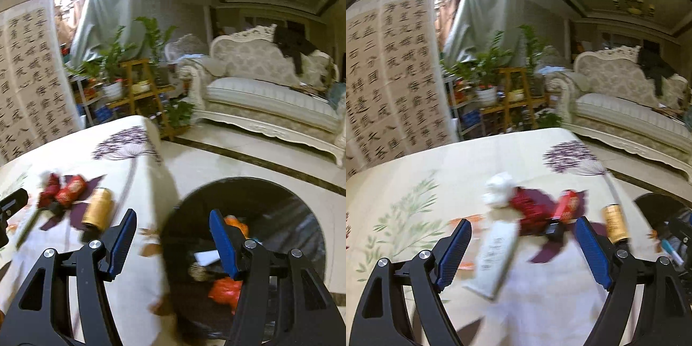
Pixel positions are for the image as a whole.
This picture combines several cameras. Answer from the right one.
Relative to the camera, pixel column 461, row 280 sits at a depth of 14.3 cm.
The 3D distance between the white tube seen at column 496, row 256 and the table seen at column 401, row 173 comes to 32.0 cm.
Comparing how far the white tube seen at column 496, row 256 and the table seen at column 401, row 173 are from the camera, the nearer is the white tube.
